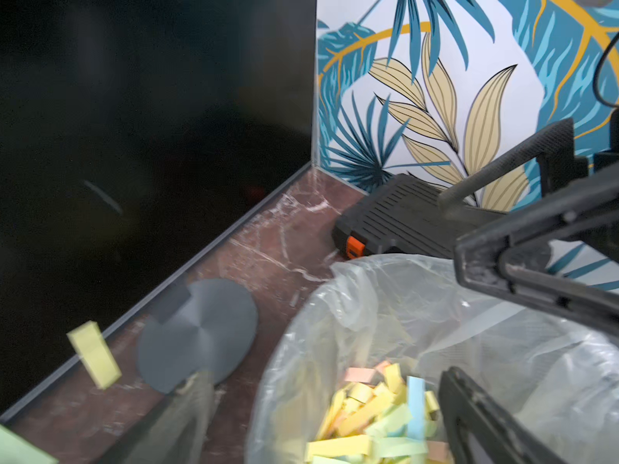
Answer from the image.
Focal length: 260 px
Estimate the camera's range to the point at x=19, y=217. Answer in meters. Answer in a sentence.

The distance between the lens and the point at x=19, y=217 is 0.194 m.

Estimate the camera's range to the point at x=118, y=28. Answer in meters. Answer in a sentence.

The distance between the lens and the point at x=118, y=28 is 0.195 m.

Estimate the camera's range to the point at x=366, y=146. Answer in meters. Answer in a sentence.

The distance between the lens and the point at x=366, y=146 is 0.739 m.

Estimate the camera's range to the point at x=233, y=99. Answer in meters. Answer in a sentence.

The distance between the lens and the point at x=233, y=99 is 0.300 m.

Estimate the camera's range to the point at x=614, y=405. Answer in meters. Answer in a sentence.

The distance between the lens and the point at x=614, y=405 is 0.152 m.

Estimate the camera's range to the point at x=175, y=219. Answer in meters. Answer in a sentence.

The distance between the lens and the point at x=175, y=219 is 0.302 m.

